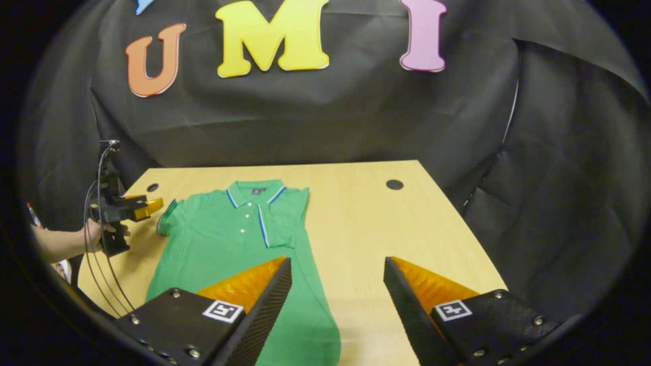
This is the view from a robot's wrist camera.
the spot at pixel [187, 168] depth (from camera) (centimetres): 75
the spot at pixel [445, 92] depth (from camera) (centimetres): 57
the spot at pixel [492, 80] depth (from camera) (centimetres): 51
